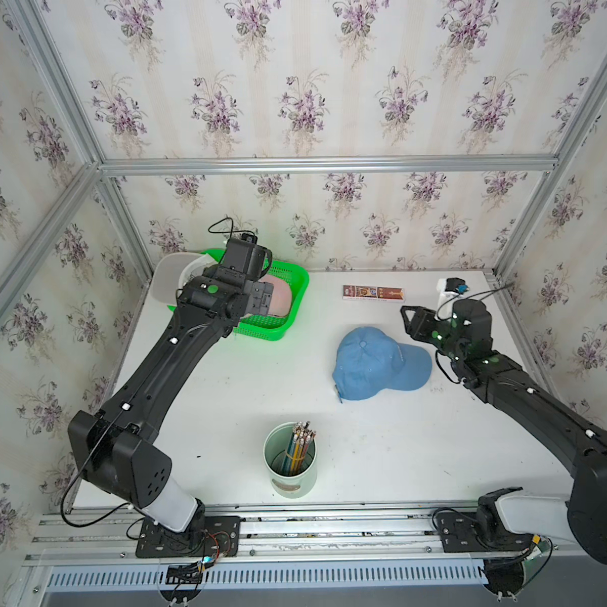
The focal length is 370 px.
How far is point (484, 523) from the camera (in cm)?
66.9
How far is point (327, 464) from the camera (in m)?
0.843
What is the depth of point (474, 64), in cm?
82.6
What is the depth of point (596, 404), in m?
0.901
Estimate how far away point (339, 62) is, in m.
0.819
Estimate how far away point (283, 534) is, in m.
0.756
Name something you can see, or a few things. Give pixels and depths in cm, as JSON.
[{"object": "aluminium mounting rail", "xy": [333, 533], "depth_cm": 75.8}, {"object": "green pencil cup", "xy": [295, 486], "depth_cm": 72.5}, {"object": "coloured pencils bundle", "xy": [303, 434], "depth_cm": 69.9}]
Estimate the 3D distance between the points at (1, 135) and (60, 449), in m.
0.655
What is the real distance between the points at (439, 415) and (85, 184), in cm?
102.4
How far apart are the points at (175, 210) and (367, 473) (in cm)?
88.2
